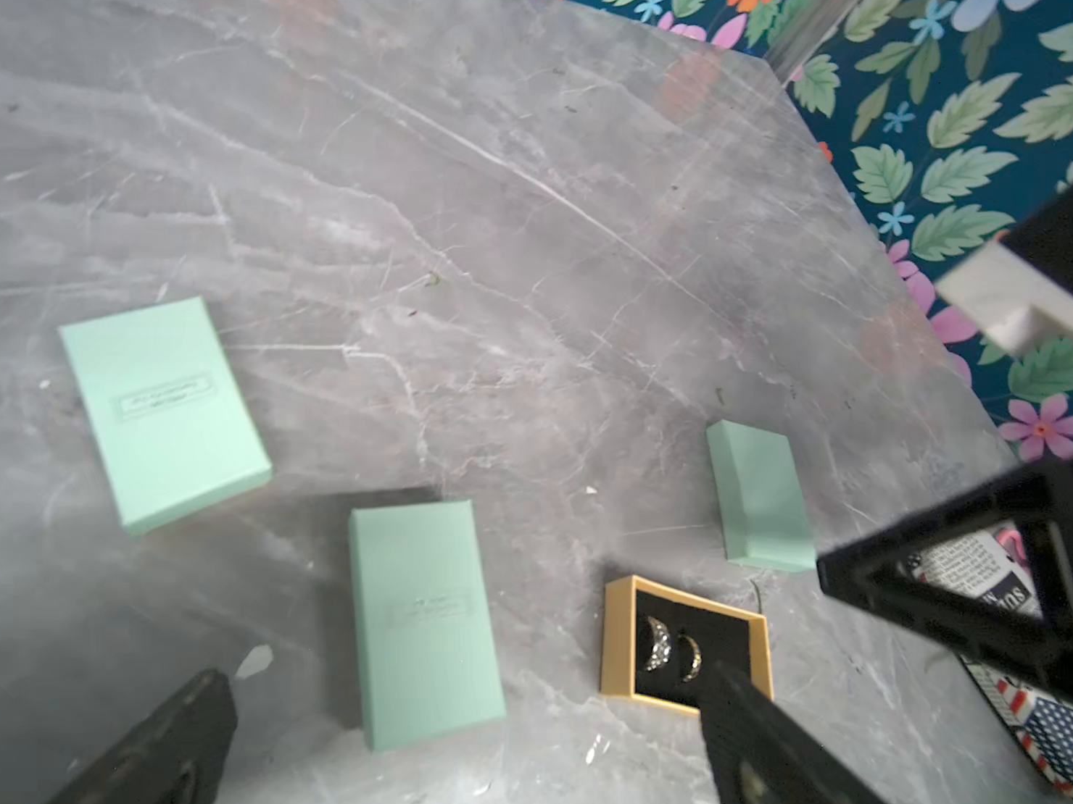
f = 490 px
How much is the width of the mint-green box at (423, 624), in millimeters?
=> roughly 51 mm
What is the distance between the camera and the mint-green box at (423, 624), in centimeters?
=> roughly 18.3 cm
